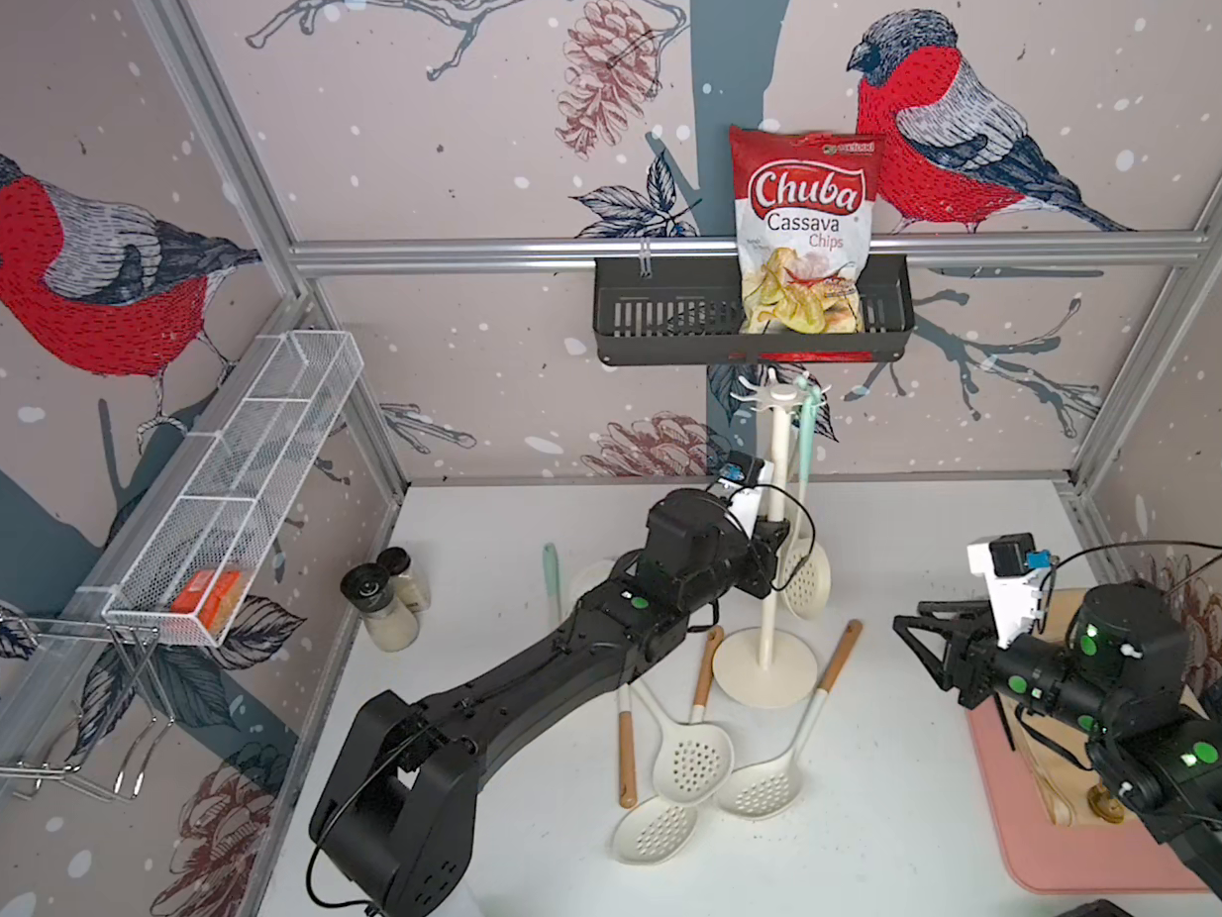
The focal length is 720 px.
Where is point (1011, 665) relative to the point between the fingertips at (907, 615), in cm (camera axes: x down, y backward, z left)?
3.2, 9.5, -6.0
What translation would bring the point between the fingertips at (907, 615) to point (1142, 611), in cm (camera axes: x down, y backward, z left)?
-2.1, 17.5, -12.1
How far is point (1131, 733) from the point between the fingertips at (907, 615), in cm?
21.5
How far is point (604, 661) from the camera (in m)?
0.574
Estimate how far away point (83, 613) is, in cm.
62.4
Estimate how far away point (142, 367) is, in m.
0.746
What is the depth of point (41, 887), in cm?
61.3
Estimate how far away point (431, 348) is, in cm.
109.7
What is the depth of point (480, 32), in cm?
79.0
